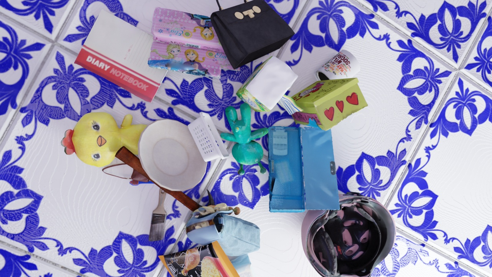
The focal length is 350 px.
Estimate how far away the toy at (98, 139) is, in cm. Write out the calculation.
Opposite edges: (61, 141), (137, 148)
Physical size ~ 18.8 cm
Size in the image = sqrt((137 - 61)**2 + (148 - 141)**2) = 76 px
Depth = focal length * physical size / size in the image = 350 * 18.8 / 76 = 86.6 cm
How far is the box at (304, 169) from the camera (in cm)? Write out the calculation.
Opposite edges: (303, 126), (303, 211)
Physical size ~ 21.9 cm
Size in the image = 211 - 126 = 85 px
Depth = focal length * physical size / size in the image = 350 * 21.9 / 85 = 90.2 cm
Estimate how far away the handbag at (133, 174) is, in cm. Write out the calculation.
Opposite edges: (102, 168), (149, 181)
Physical size ~ 12.4 cm
Size in the image = sqrt((149 - 102)**2 + (181 - 168)**2) = 49 px
Depth = focal length * physical size / size in the image = 350 * 12.4 / 49 = 88.6 cm
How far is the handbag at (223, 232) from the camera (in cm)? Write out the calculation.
Opposite edges: (188, 220), (259, 248)
Physical size ~ 19.5 cm
Size in the image = sqrt((259 - 188)**2 + (248 - 220)**2) = 76 px
Depth = focal length * physical size / size in the image = 350 * 19.5 / 76 = 89.8 cm
